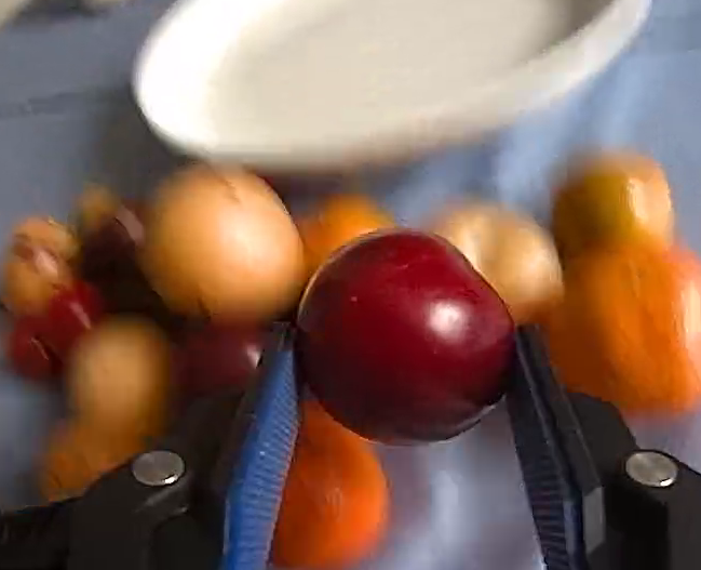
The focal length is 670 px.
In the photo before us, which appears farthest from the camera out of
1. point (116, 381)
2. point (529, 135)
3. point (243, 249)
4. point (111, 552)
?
point (529, 135)

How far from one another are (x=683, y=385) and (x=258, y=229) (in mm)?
118

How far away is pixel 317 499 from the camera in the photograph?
0.15 meters

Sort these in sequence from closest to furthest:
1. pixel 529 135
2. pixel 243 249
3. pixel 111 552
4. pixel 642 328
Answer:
pixel 111 552 → pixel 642 328 → pixel 243 249 → pixel 529 135

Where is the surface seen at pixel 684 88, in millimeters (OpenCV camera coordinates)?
(138, -78, 241)

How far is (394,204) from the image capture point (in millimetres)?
253

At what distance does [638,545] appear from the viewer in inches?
2.81

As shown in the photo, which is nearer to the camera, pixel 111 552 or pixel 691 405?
pixel 111 552

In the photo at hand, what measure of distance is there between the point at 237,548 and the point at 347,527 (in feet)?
0.26

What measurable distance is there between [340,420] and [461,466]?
0.07 metres

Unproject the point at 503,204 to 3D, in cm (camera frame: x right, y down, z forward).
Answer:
(5.5, -2.8, 23.5)

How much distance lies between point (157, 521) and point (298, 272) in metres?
0.13

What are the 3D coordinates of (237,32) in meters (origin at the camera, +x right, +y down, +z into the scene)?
(-0.069, -0.146, 0.368)

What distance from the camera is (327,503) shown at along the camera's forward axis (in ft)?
0.49

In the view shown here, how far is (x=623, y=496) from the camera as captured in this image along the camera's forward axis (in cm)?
7.5

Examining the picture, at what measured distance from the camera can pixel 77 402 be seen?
20.6 centimetres

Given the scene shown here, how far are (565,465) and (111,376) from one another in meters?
0.16

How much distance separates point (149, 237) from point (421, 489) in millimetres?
104

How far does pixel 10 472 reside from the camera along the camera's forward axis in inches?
8.99

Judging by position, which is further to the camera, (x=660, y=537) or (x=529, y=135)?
(x=529, y=135)

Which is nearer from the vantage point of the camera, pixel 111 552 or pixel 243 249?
pixel 111 552

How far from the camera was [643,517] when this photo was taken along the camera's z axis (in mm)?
72

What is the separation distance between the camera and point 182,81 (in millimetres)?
327
